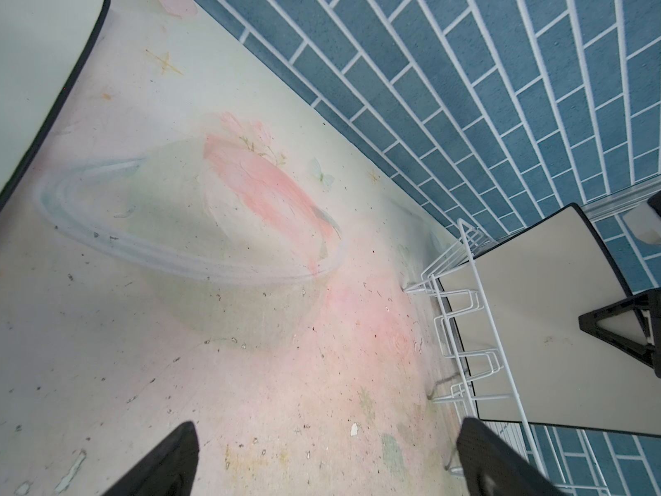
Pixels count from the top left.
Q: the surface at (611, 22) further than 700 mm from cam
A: no
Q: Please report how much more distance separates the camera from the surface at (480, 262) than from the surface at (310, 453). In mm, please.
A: The surface at (480, 262) is farther by 177 mm.
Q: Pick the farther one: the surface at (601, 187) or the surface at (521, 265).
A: I'd go with the surface at (601, 187).
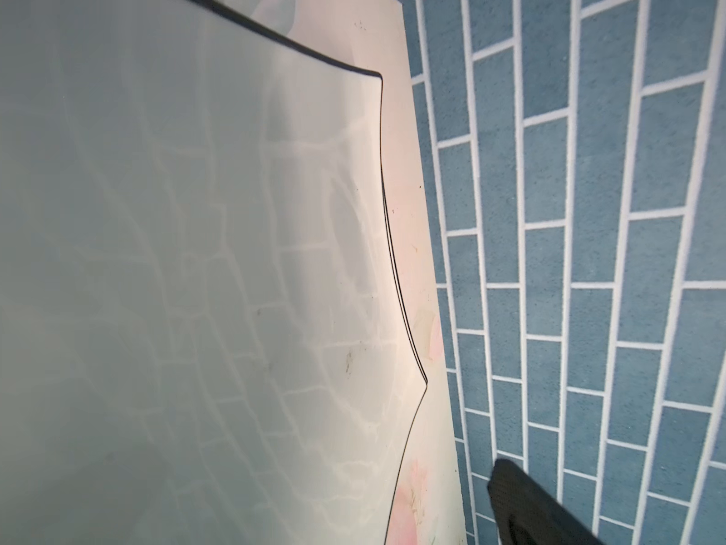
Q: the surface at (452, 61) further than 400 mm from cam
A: no
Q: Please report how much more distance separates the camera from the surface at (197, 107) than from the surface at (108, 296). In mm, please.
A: The surface at (197, 107) is farther by 30 mm.
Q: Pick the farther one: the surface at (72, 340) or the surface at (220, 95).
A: I'd go with the surface at (220, 95).
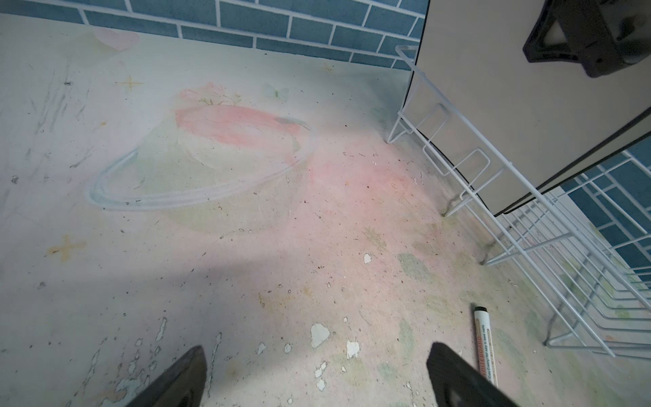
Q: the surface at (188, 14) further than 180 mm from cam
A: yes
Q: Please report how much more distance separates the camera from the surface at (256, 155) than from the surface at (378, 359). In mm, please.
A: The surface at (256, 155) is farther by 76 mm.
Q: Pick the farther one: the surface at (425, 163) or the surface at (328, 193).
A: I'd go with the surface at (425, 163).
